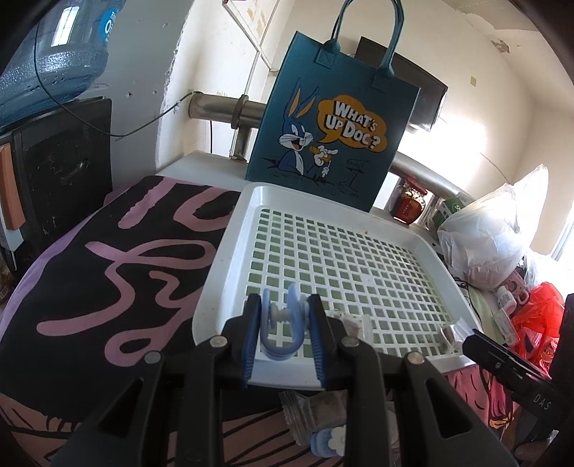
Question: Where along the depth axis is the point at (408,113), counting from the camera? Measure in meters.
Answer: approximately 0.308 m

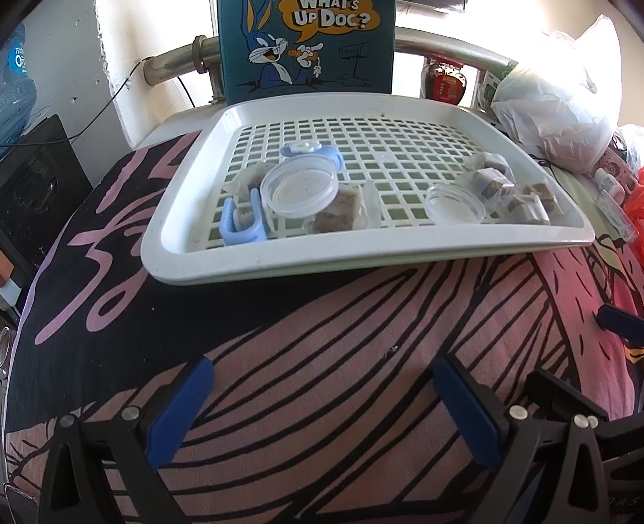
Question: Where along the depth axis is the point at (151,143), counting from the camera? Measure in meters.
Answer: approximately 0.306 m

